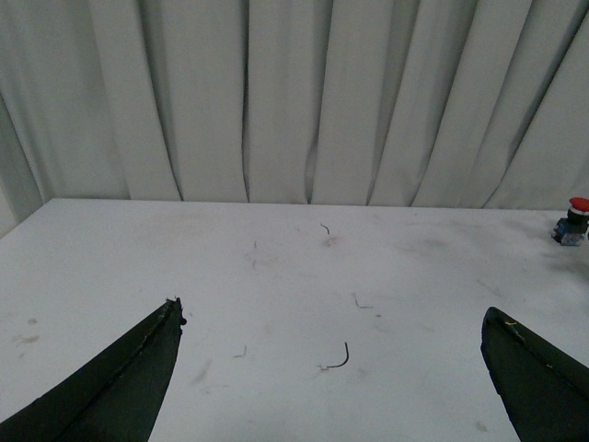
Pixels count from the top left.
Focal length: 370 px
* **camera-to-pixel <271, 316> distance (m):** 0.448
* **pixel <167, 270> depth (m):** 0.519
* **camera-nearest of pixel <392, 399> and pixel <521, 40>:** pixel <392, 399>
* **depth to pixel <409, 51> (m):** 0.525
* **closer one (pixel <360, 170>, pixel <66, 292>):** pixel <66, 292>
